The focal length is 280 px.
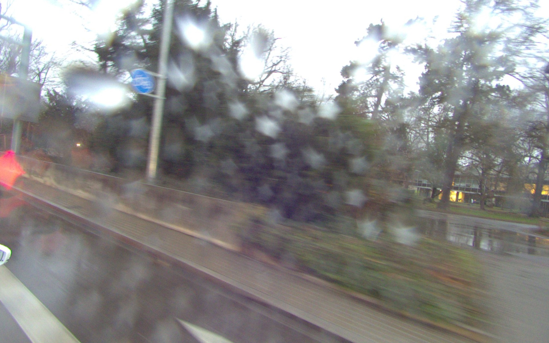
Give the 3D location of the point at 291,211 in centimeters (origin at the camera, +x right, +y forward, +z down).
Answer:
(32, 596, 66)

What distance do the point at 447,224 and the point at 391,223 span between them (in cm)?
2405

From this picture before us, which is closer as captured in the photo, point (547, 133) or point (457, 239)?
point (457, 239)

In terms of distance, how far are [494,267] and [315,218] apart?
4.14m

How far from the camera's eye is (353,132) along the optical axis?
6049mm

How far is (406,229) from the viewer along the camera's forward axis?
7102mm

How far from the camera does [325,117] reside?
18.8ft

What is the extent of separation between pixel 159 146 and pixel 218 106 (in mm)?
2447

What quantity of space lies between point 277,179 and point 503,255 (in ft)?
22.3

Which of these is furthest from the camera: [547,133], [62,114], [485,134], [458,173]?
[458,173]

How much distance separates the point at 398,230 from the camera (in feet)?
23.4

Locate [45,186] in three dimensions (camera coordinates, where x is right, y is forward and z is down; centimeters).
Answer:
(-814, 996, 25)

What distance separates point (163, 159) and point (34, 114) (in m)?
9.95

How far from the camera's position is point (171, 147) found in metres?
9.35

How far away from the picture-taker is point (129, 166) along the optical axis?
1002cm

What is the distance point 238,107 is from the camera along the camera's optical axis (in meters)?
7.09

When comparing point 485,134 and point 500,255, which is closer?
point 500,255

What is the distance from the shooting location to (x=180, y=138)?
9.44 m

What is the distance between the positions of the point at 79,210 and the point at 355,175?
6.69 metres

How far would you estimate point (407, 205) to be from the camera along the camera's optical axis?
6.80m

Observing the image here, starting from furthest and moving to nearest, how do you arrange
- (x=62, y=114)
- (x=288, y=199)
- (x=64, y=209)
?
1. (x=62, y=114)
2. (x=64, y=209)
3. (x=288, y=199)

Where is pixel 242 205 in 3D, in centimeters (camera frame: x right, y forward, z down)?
(-69, 588, 53)
